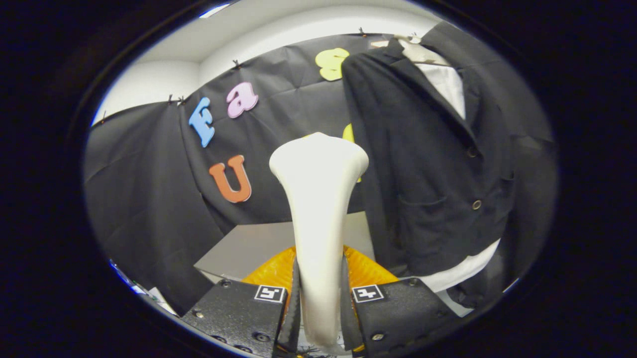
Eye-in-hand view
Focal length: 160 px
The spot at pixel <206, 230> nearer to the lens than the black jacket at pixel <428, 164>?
No
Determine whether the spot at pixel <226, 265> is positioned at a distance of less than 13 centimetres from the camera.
No
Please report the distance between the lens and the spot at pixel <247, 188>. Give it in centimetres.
Around 82.2 centimetres
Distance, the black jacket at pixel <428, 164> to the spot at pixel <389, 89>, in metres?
Around 0.168 metres
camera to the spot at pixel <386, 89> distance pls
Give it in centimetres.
Around 22.4 centimetres
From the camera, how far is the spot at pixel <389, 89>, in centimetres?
Around 22.1 centimetres
